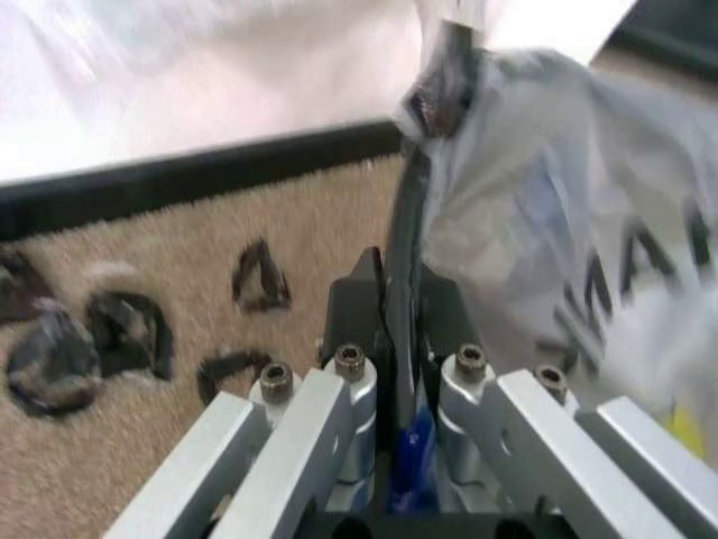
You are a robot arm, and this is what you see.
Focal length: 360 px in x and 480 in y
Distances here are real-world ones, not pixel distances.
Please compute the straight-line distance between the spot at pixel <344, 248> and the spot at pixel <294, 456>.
35.3cm.

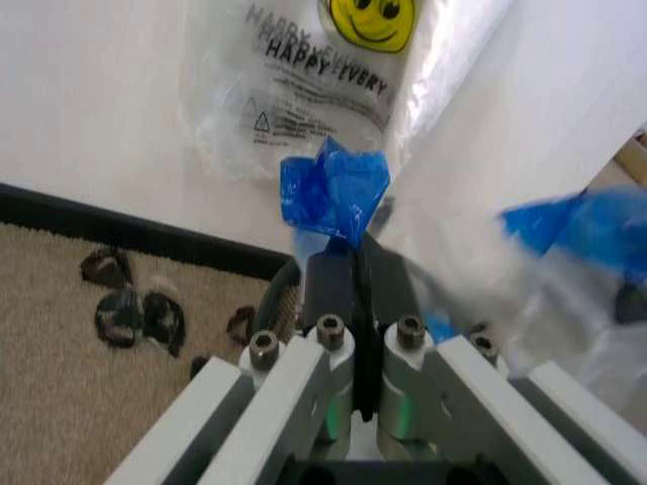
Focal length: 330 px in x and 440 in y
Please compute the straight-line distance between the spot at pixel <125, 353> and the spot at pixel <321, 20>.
38.5cm.

